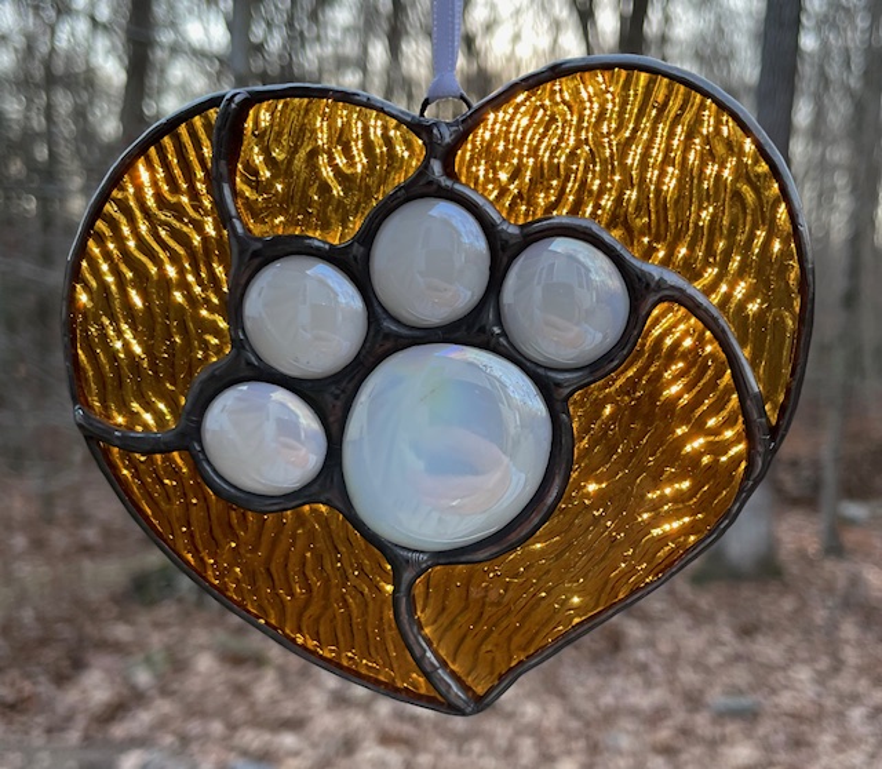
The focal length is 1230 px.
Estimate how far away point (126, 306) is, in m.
0.202
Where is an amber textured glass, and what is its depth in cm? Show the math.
Location: (604, 506)
Edge pixels: (458, 674), (725, 360)
Size in the image = √((725 - 458)² + (674 - 360)²) = 412 px
Physical size ≈ 6.7 cm
Distance from the camera = focal length × physical size / size in the image = 1230 × 6.7 / 412 = 20.0 cm
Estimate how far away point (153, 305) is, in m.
0.201
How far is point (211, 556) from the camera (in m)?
0.209
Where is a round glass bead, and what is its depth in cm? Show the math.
Location: (564, 303)
Edge pixels: (538, 241), (590, 363)
Size in the image = √((590 - 538)² + (363 - 241)²) = 133 px
Physical size ≈ 2.0 cm
Distance from the camera = focal length × physical size / size in the image = 1230 × 2.0 / 133 = 18.5 cm
